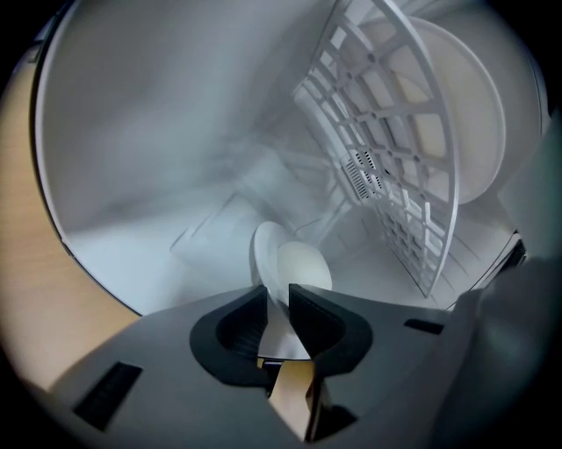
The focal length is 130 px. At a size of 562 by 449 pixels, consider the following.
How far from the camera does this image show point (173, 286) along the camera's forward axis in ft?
0.199

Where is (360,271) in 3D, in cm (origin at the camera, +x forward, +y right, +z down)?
(26.0, 18.4, 11.4)

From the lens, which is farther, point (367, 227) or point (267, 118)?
point (367, 227)

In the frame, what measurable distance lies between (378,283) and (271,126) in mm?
336

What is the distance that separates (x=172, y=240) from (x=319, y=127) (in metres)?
0.215

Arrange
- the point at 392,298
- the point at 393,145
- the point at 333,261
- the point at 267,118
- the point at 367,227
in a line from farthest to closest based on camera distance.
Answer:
the point at 333,261
the point at 367,227
the point at 392,298
the point at 267,118
the point at 393,145

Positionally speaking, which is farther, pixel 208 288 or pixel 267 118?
pixel 267 118

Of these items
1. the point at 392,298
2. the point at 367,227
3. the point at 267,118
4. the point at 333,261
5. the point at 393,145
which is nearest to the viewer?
the point at 393,145

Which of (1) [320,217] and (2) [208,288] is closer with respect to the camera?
(2) [208,288]

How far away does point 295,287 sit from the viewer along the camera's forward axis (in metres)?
0.094

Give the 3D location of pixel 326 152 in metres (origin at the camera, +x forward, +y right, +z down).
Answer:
(0.185, 0.073, -0.105)

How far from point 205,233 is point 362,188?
0.251 metres

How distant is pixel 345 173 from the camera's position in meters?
0.202

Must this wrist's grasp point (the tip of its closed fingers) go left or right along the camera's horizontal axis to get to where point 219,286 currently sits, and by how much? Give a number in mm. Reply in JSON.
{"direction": "left", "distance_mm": 50}

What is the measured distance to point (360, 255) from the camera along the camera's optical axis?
0.927 ft

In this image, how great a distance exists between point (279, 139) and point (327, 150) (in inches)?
2.89

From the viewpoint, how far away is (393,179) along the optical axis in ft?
0.348

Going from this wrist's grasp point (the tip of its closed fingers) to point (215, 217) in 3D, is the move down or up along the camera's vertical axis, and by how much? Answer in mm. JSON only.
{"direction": "up", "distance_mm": 57}

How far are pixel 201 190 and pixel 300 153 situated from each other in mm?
147

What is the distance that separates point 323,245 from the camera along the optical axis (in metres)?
0.280

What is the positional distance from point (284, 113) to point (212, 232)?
177mm

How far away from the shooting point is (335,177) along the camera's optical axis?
20.6 centimetres

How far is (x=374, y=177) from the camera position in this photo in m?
0.146

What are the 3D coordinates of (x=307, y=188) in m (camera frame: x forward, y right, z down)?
(0.215, 0.049, -0.054)

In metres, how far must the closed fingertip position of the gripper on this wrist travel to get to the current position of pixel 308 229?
0.160

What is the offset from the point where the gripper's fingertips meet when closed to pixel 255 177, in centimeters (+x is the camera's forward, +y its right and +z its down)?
(9.3, -4.3, -12.2)

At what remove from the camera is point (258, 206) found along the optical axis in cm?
20.4
